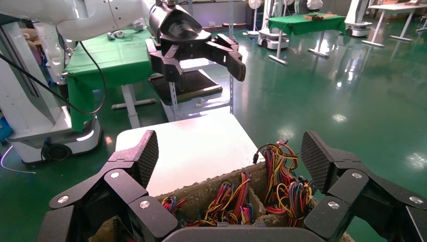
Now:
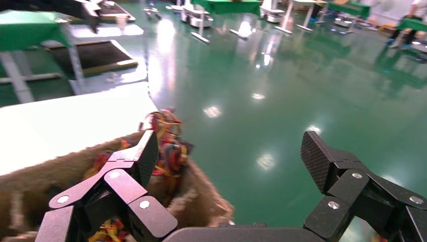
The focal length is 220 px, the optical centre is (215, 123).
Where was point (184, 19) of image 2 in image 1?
[260, 43]
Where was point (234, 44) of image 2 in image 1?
[314, 63]
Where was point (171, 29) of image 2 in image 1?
[247, 53]
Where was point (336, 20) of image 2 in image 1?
out of view
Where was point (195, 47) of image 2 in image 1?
[271, 69]
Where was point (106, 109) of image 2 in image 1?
[201, 134]
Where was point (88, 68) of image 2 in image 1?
[180, 95]
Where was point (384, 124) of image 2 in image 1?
out of view
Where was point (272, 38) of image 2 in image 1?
[358, 53]
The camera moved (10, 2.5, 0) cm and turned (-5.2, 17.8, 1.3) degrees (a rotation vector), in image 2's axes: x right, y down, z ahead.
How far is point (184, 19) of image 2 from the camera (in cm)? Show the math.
Same point in image 1: (260, 43)
Lens distortion: small
Corrected for the turn = (260, 43) rotated by (5.2, -17.8, -1.3) degrees = (189, 20)
Parallax in x = 189 − 184 = 5 px, too small to triangulate
Depth by eye ≈ 418.4 cm
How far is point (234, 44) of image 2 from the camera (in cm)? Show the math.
Same point in image 1: (314, 63)
Lens distortion: small
Corrected for the turn = (314, 63) rotated by (5.2, -17.8, -1.3) degrees = (240, 45)
Parallax in x = 240 − 234 = 6 px, too small to triangulate
Depth by eye ≈ 363.5 cm
